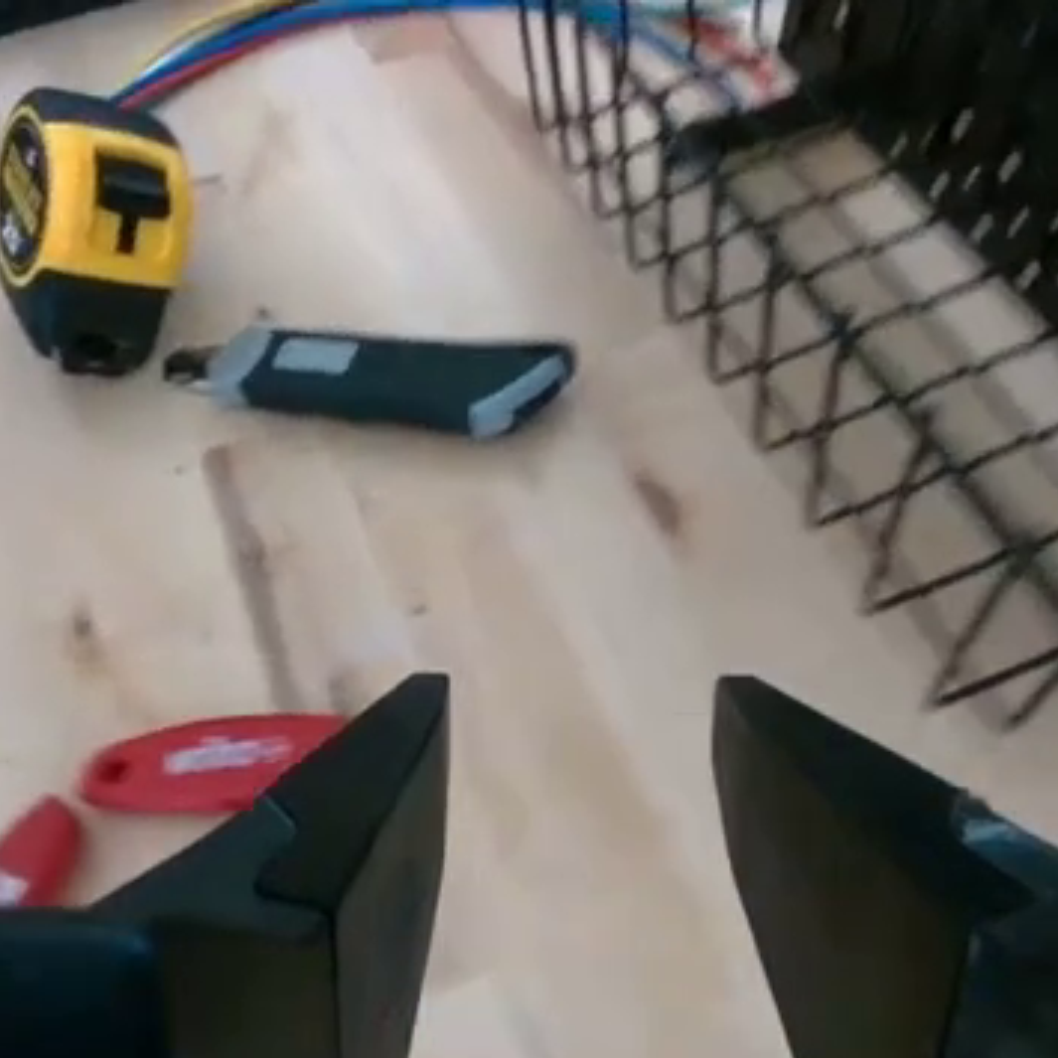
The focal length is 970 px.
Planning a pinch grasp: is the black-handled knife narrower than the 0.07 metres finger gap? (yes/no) yes
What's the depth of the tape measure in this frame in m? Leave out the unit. 0.316
